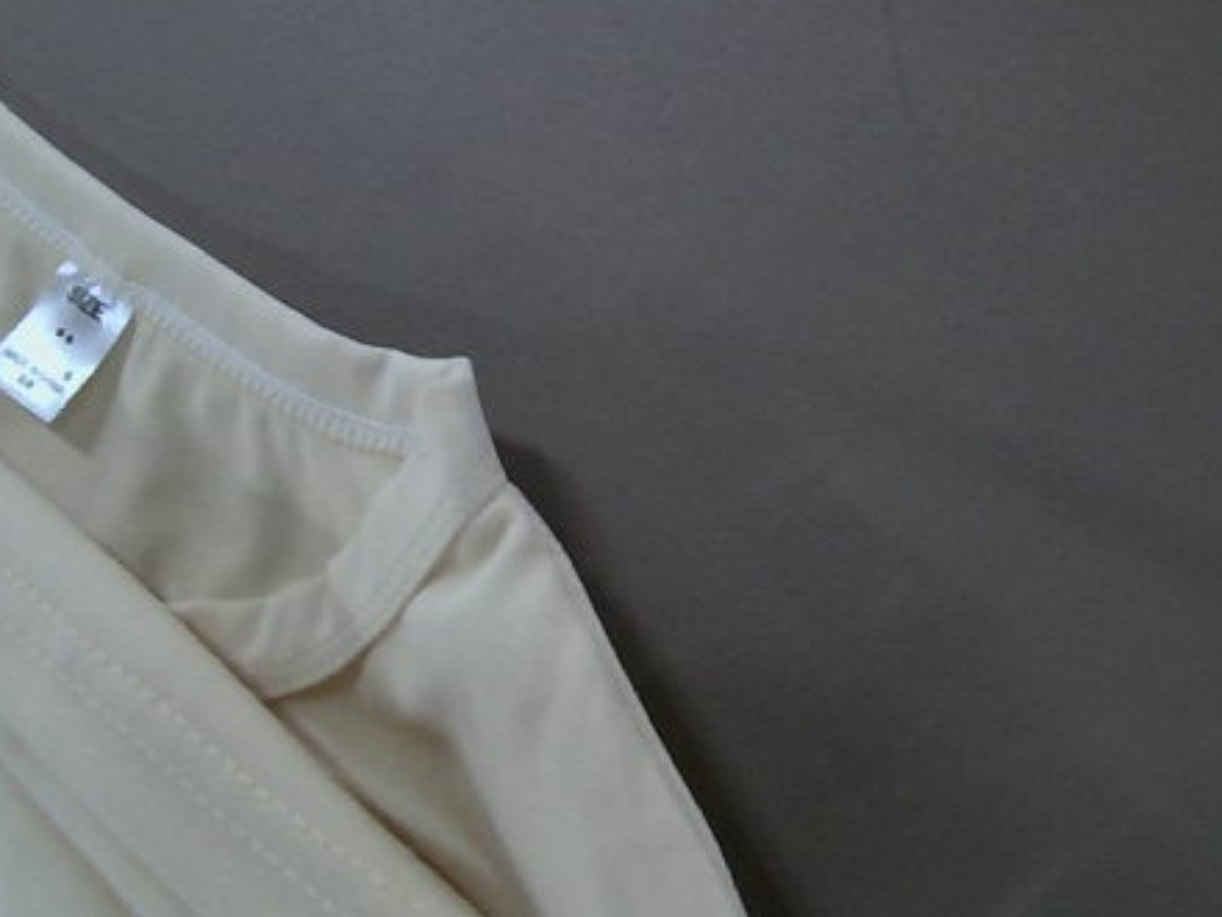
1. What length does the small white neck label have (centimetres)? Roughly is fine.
3 centimetres.
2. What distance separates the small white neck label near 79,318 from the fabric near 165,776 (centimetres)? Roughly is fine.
9 centimetres.
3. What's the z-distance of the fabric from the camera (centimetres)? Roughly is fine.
20 centimetres.
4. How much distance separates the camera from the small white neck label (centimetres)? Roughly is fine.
23 centimetres.
